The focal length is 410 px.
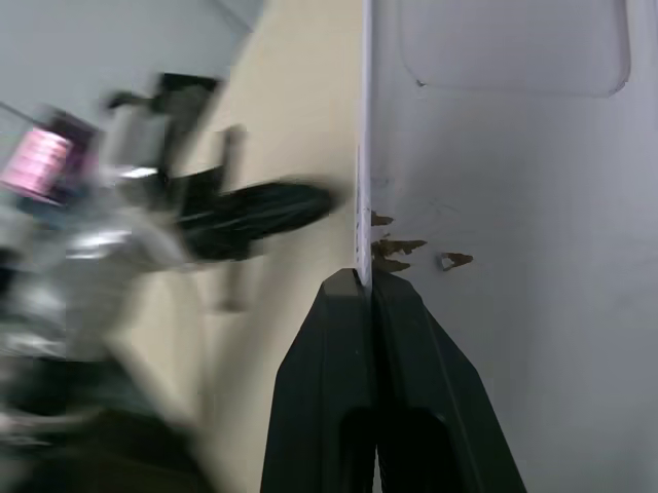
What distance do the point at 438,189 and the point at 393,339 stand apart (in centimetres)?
8.2

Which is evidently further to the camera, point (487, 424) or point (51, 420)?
point (51, 420)

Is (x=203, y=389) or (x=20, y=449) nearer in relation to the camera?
(x=20, y=449)

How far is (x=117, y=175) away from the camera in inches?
8.70

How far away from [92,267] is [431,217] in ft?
0.651

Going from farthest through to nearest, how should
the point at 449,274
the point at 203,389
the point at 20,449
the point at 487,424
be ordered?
1. the point at 203,389
2. the point at 20,449
3. the point at 449,274
4. the point at 487,424

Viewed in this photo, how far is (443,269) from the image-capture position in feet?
0.420

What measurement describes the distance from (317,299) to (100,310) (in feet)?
0.692

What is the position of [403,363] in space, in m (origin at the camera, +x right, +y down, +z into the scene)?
(0.013, 0.019, 0.064)

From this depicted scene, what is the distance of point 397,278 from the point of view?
8.5 cm

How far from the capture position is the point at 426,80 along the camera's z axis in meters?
0.151

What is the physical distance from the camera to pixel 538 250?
0.433 feet

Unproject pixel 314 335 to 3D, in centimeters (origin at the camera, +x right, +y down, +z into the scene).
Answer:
(-0.2, 1.6, 7.1)

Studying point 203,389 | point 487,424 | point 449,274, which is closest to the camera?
point 487,424

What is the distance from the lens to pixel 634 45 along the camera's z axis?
0.538 feet

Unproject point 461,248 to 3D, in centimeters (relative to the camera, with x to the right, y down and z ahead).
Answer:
(4.4, 0.1, 13.0)

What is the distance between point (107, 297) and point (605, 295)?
0.815ft

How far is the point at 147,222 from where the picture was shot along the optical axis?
0.794ft

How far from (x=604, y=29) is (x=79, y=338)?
31.0 cm

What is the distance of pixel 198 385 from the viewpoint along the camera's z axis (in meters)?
0.358

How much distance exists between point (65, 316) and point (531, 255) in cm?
24.8

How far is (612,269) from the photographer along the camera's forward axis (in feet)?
0.430

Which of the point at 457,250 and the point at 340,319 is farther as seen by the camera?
the point at 457,250
